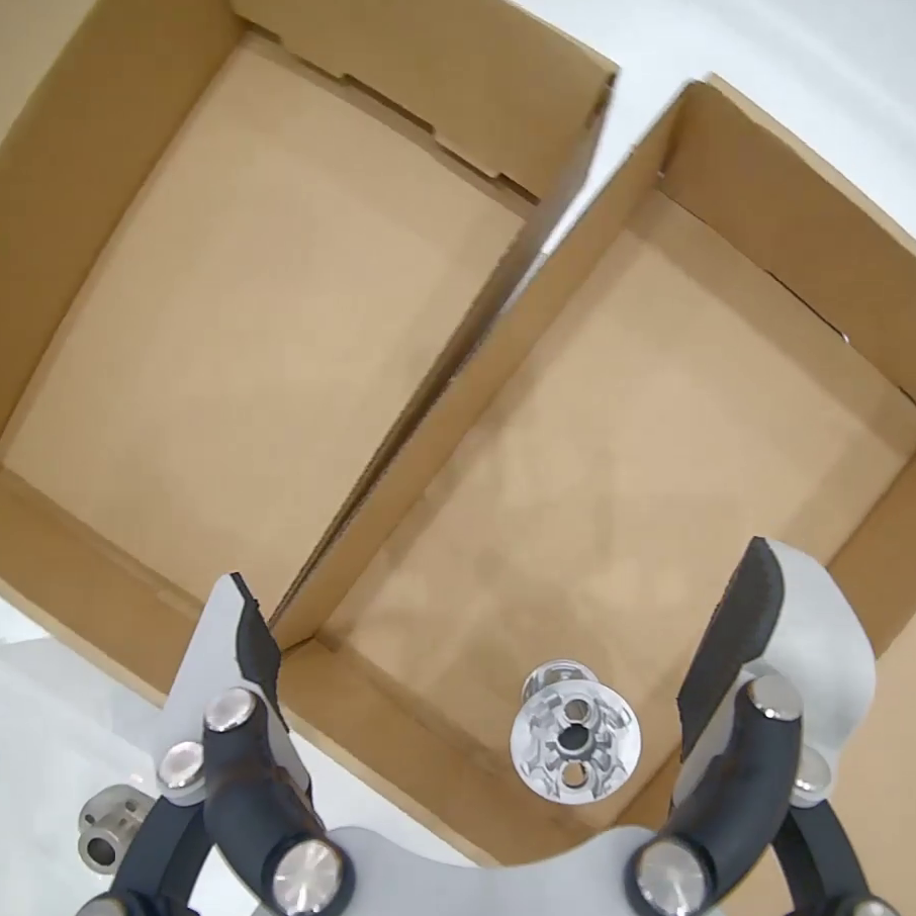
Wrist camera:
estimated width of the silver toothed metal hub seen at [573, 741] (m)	0.057
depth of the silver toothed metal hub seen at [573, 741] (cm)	21.5
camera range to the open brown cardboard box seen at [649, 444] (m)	0.264
